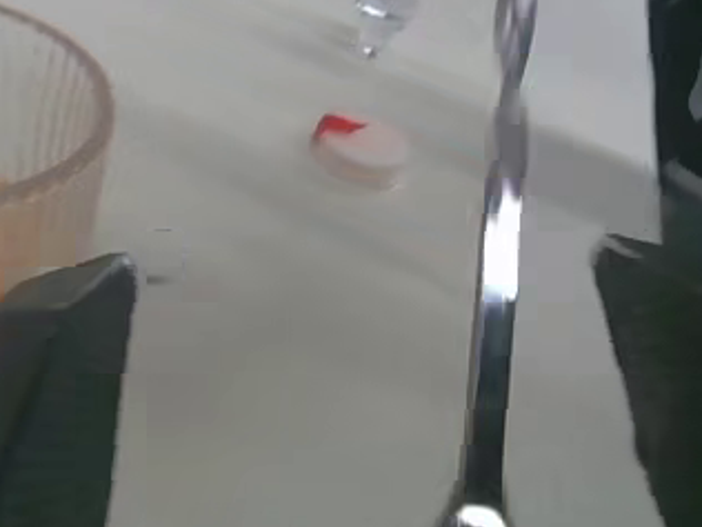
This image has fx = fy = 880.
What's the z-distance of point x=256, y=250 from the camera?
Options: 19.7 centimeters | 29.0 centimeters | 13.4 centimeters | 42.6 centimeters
29.0 centimeters
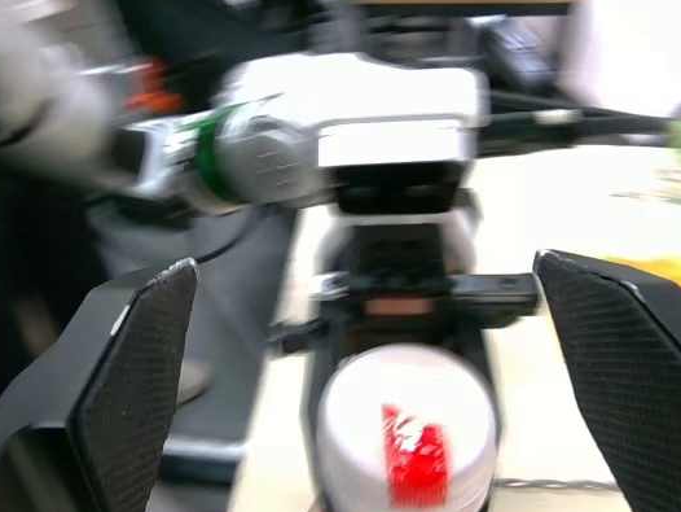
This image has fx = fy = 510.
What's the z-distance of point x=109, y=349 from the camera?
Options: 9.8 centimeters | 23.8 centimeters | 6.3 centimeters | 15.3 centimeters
6.3 centimeters
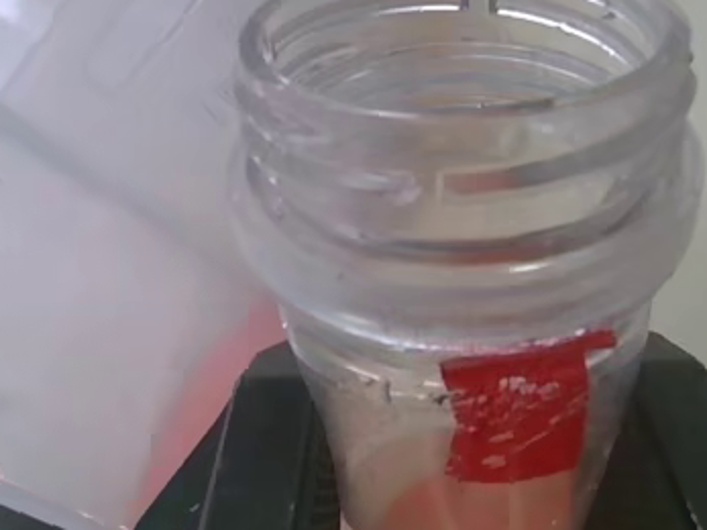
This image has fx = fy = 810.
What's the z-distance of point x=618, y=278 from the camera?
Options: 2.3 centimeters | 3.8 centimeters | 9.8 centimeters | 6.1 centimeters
6.1 centimeters
